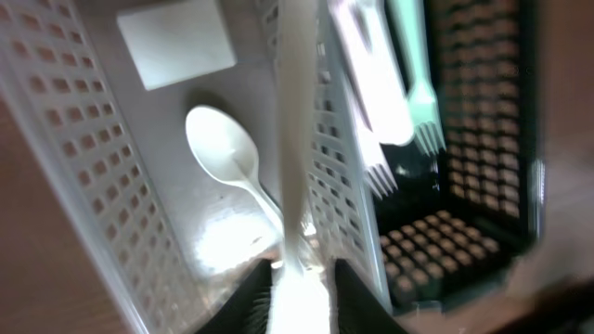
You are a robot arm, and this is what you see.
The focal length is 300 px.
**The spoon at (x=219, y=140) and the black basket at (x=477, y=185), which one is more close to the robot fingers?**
Among the spoon at (x=219, y=140) and the black basket at (x=477, y=185), the end effector's fingertips are closer to the spoon.

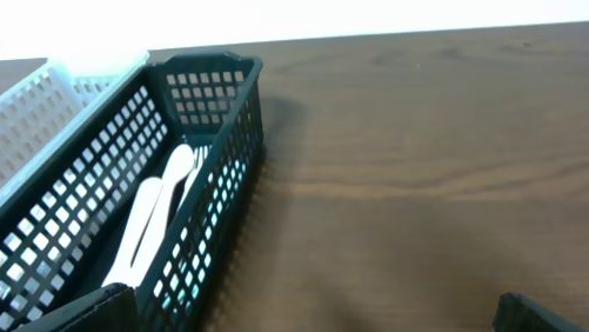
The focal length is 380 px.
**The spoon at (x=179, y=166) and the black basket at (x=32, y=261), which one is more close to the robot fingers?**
Among the spoon at (x=179, y=166) and the black basket at (x=32, y=261), the end effector's fingertips are closer to the black basket.

